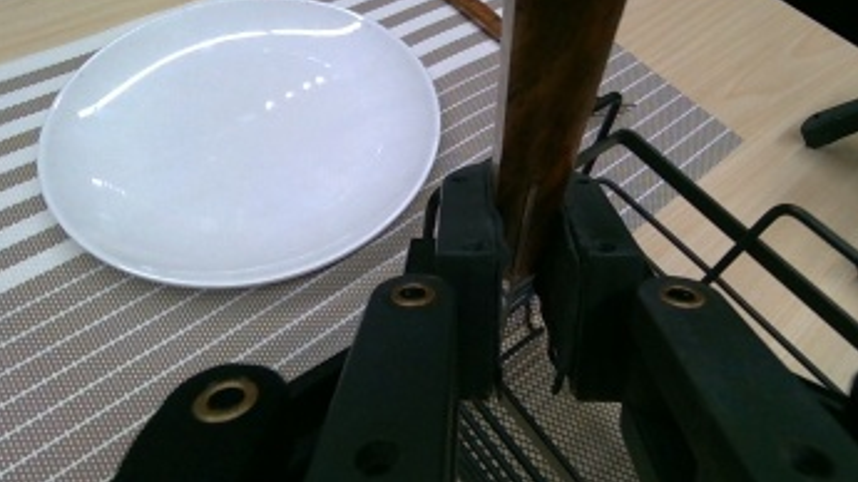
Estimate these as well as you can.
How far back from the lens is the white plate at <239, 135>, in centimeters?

Approximately 29.6 centimeters.

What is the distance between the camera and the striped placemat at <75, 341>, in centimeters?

Approximately 22.9 centimeters.

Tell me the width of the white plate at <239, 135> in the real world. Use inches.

Approximately 7.7 inches.

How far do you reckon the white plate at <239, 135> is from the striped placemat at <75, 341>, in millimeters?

Approximately 123 millimeters.

